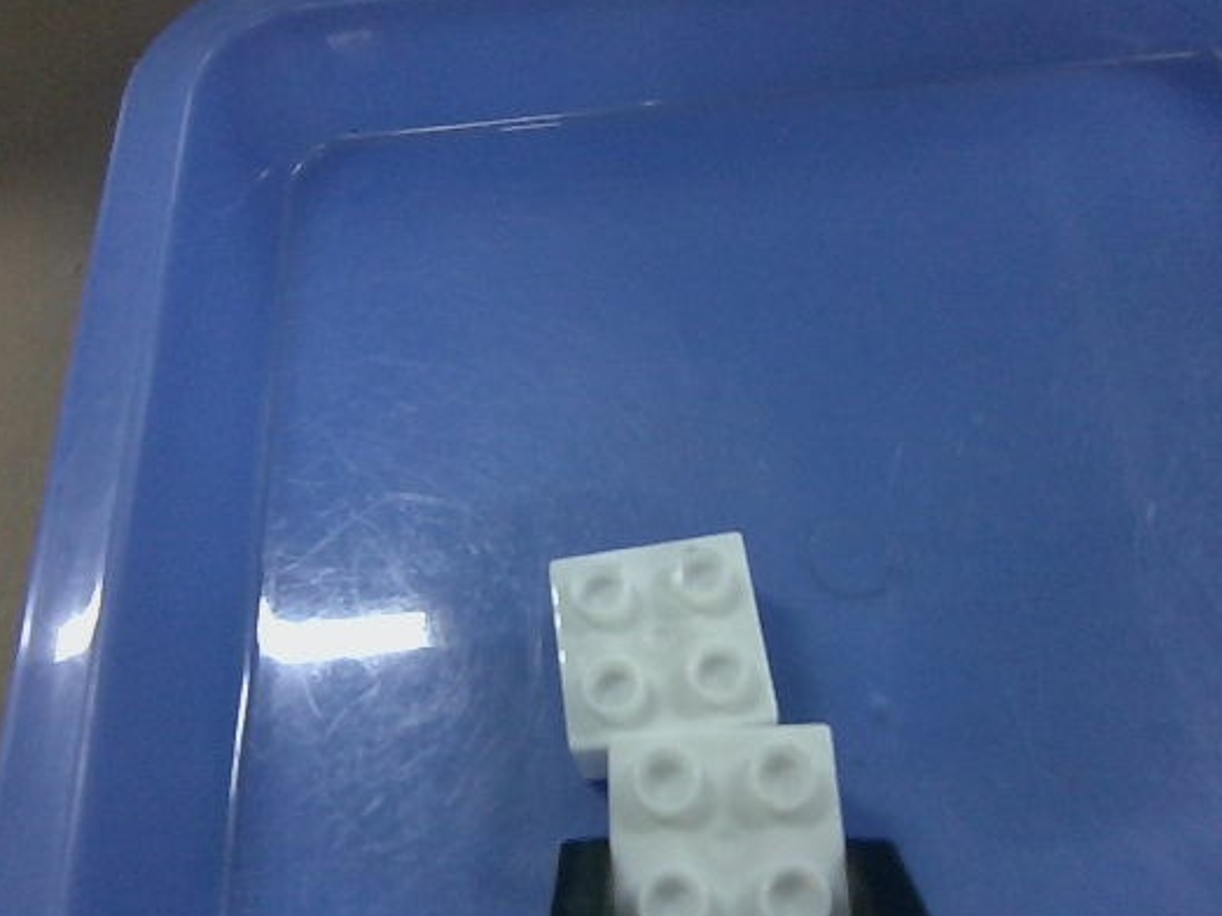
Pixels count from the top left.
- Would tapping the blue tray near 961,281 from the left move it closer to the middle of the image?
- No.
- To keep the part of the blue tray near 961,281 in the shot while discarding one half, left or right, which half goes?
- Left.
